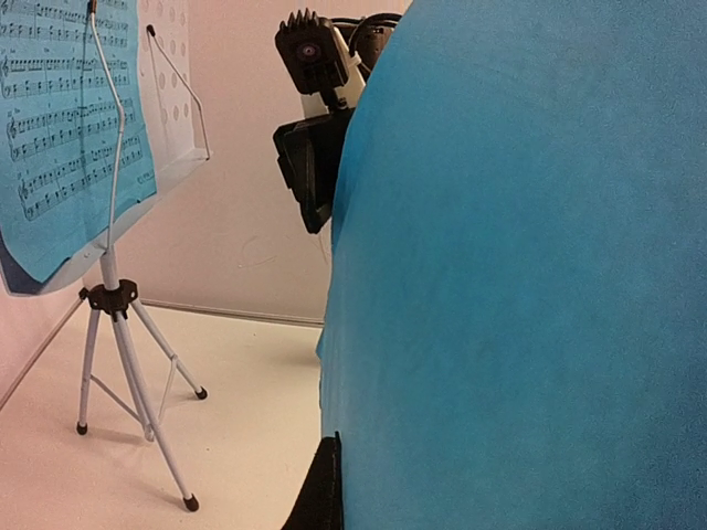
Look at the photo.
Taking the silver tripod located at (119, 331) as the reference, point (288, 412) is farther away by 26 centimetres.
Taking point (160, 63) as the reference, point (281, 271) is farther away by 53 centimetres.
Taking point (33, 404) as the reference, point (221, 297) is farther away by 40 centimetres.
The distance from the camera to point (228, 178) comes out to 77 centimetres.
Point (181, 29) has a depth from the camera of 40 centimetres.
